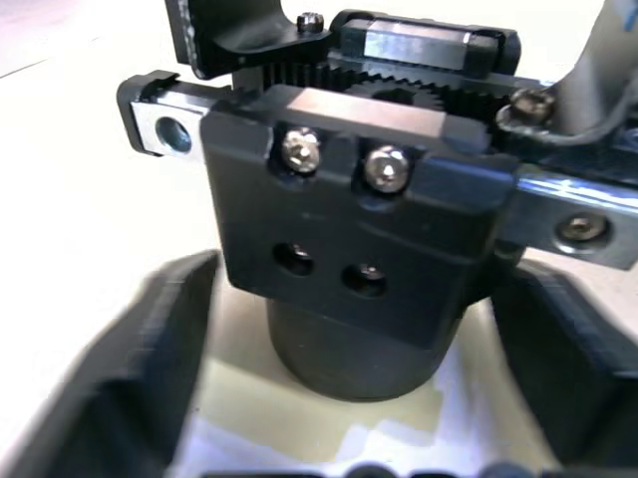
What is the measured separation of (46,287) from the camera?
0.111 meters

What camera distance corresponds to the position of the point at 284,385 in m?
0.092

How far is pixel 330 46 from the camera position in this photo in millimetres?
75

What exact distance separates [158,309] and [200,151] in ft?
0.092

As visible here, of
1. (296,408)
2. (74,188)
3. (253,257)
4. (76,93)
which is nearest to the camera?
(253,257)

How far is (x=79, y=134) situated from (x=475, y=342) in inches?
7.04

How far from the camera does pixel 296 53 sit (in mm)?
71

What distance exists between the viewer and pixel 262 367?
95 millimetres

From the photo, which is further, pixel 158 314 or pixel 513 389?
pixel 513 389

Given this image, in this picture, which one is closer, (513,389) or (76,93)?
(513,389)

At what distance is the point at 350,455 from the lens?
0.080 m

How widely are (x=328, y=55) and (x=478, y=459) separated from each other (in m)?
0.086

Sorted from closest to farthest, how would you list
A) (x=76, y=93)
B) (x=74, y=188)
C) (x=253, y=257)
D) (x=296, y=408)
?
(x=253, y=257) → (x=296, y=408) → (x=74, y=188) → (x=76, y=93)

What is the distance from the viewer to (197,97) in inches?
2.55

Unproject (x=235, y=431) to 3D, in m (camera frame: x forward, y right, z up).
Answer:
(0.083, -0.017, -0.043)

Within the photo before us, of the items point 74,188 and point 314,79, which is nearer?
point 314,79

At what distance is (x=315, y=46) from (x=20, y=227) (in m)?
0.119

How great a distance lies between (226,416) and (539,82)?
0.090 m

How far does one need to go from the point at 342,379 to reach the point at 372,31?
7.0 cm

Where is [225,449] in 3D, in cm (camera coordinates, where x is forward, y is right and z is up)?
(8.1, -1.9, -4.5)

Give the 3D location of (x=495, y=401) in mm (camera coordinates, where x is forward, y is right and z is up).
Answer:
(89, 41, -39)

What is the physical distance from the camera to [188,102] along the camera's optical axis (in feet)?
0.211

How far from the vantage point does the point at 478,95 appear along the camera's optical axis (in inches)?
2.64
